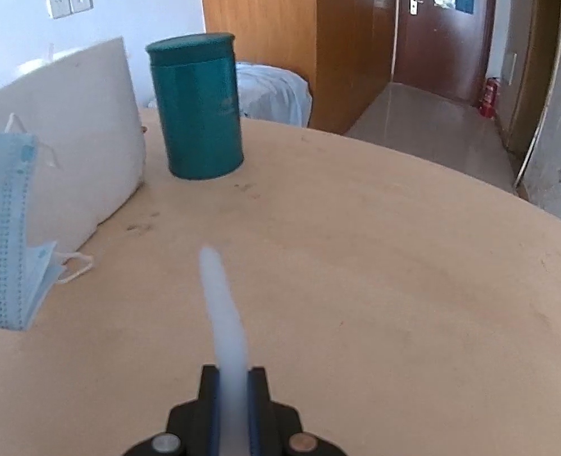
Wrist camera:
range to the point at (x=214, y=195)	32.7 centimetres.
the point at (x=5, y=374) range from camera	16.8 centimetres.
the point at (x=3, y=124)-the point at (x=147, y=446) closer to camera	The point at (x=147, y=446).
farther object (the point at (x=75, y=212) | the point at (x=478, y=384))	The point at (x=75, y=212).
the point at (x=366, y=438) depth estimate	15.6 centimetres.
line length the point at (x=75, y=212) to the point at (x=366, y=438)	27.8 centimetres.
